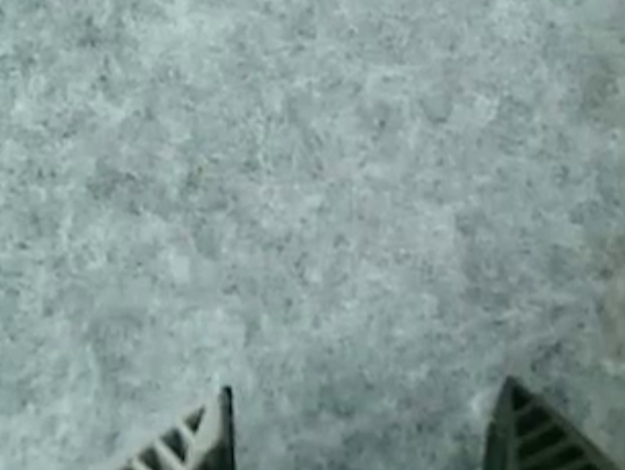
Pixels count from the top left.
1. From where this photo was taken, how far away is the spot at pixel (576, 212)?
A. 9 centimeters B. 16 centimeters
B.
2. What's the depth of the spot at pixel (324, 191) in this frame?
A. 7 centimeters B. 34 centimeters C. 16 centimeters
C.
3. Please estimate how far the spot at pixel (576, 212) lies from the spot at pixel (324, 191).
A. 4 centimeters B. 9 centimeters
A.
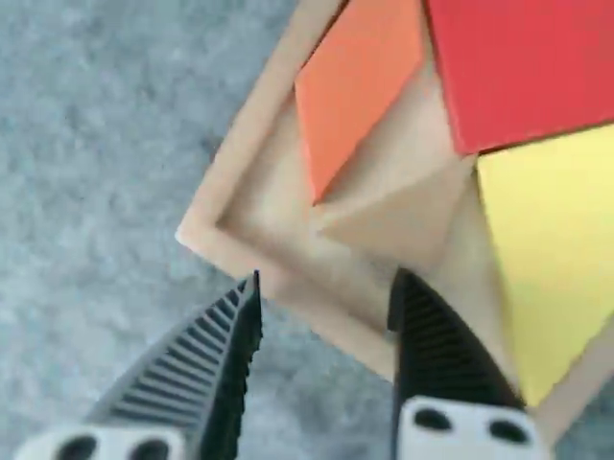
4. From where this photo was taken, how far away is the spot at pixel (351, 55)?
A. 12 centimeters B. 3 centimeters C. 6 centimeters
A.
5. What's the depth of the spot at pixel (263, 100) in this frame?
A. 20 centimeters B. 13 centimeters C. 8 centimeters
B.
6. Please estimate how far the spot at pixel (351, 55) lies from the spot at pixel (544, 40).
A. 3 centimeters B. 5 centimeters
B.
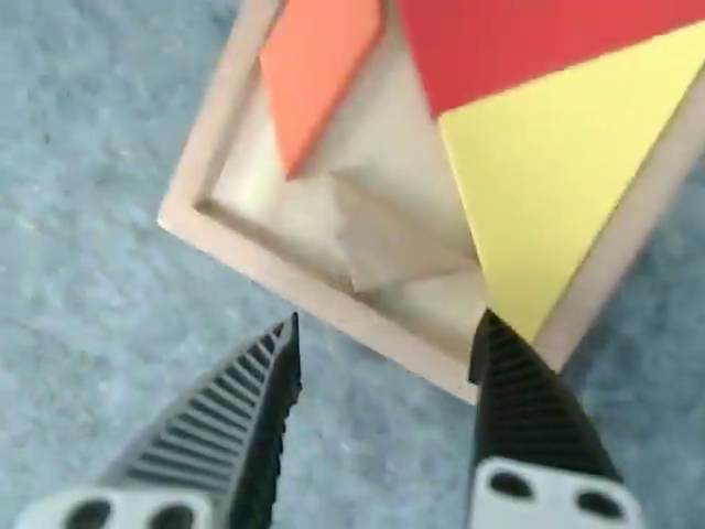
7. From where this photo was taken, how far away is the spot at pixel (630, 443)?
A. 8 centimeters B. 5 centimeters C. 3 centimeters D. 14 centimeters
D.
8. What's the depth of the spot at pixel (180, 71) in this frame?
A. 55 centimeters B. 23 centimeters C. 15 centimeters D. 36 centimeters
C.
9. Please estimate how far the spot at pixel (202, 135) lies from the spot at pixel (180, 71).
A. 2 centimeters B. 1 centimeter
A.
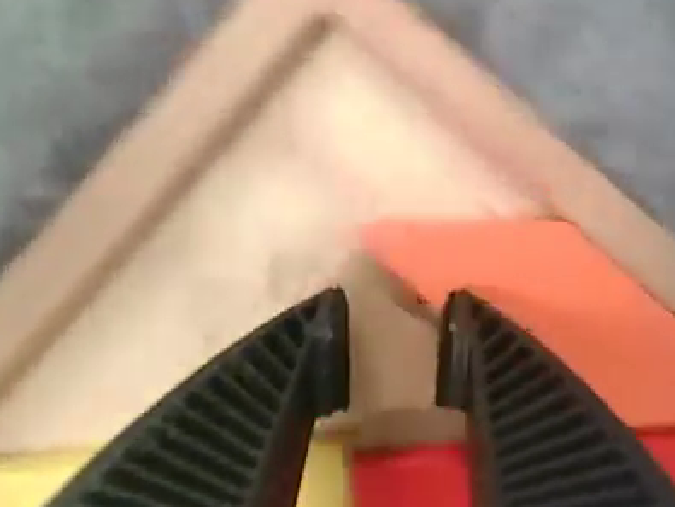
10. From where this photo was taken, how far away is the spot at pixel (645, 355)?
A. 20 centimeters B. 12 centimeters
B.
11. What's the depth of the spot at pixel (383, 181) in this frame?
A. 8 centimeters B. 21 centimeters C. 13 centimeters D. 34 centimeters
C.
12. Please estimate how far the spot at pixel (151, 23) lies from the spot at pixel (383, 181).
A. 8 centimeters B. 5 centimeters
B.
